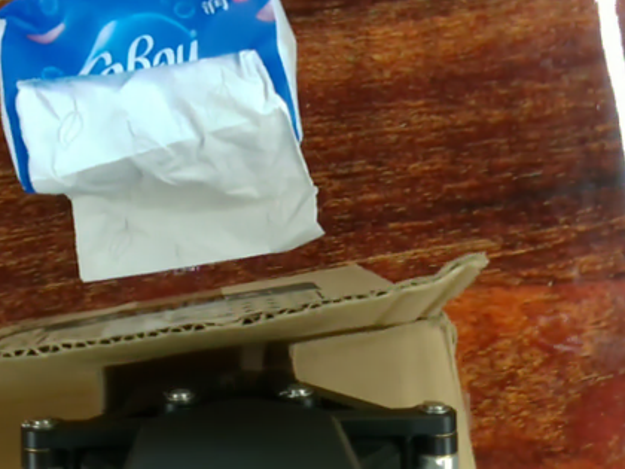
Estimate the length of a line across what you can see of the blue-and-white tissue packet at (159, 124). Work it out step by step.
True size ≈ 14.3 cm
Edges: (9, 146), (296, 104)
Size in pixels = √((296 - 9)² + (146 - 104)²) = 290 px
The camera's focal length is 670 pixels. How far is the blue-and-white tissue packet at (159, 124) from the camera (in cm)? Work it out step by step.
Distance from the camera = focal length × true size / size in pixels = 670 × 14.3 / 290 = 33.0 cm
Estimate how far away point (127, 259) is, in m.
0.374
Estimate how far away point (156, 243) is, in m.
0.374
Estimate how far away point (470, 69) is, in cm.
38.7
